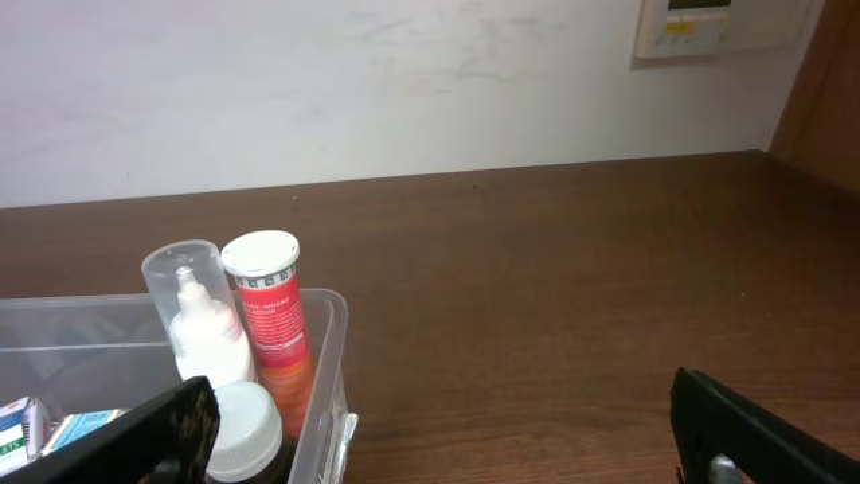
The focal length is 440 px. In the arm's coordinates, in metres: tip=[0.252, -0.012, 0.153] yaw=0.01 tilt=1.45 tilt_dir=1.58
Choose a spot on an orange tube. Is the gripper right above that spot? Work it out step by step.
Orange tube: at (272, 323)
Going straight down, the gripper lands: below the image
Error right in the image ≈ -0.075 m
Error up in the image ≈ 0.092 m
Image right, in the arm's axes = (cos(yaw), sin(yaw)) = (cos(0.01), sin(0.01)) = (1.000, 0.010)
Image up, in the arm's axes = (-sin(yaw), cos(yaw)) = (-0.010, 1.000)
Move = error right × image right + error up × image up = -0.075 × (1.000, 0.010) + 0.092 × (-0.010, 1.000) = (-0.076, 0.091) m
Target = tip + move = (0.252, -0.012) + (-0.076, 0.091) = (0.176, 0.079) m
Length of the move = √((-0.076)² + 0.091²) = 0.119 m
Lined up (within 0.02 m)? 0.119 ≥ 0.02, so no
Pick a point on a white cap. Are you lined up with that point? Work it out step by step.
White cap: at (243, 429)
Going straight down, the gripper lands: below the image
Error right in the image ≈ -0.067 m
Error up in the image ≈ 0.033 m
Image right, in the arm's axes = (cos(yaw), sin(yaw)) = (cos(0.01), sin(0.01)) = (1.000, 0.010)
Image up, in the arm's axes = (-sin(yaw), cos(yaw)) = (-0.010, 1.000)
Move = error right × image right + error up × image up = -0.067 × (1.000, 0.010) + 0.033 × (-0.010, 1.000) = (-0.067, 0.032) m
Target = tip + move = (0.252, -0.012) + (-0.067, 0.032) = (0.185, 0.020) m
Length of the move = √((-0.067)² + 0.032²) = 0.074 m
Lined up (within 0.02 m)? 0.074 ≥ 0.02, so no
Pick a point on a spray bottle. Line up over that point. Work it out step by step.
Spray bottle: at (203, 330)
Going straight down, the gripper lands: below the image
Error right in the image ≈ -0.099 m
Error up in the image ≈ 0.078 m
Image right, in the arm's axes = (cos(yaw), sin(yaw)) = (cos(0.01), sin(0.01)) = (1.000, 0.010)
Image up, in the arm's axes = (-sin(yaw), cos(yaw)) = (-0.010, 1.000)
Move = error right × image right + error up × image up = -0.099 × (1.000, 0.010) + 0.078 × (-0.010, 1.000) = (-0.100, 0.077) m
Target = tip + move = (0.252, -0.012) + (-0.100, 0.077) = (0.152, 0.065) m
Length of the move = √((-0.100)² + 0.077²) = 0.126 m
Lined up to begin with (within 0.02 m)? 0.126 ≥ 0.02, so no
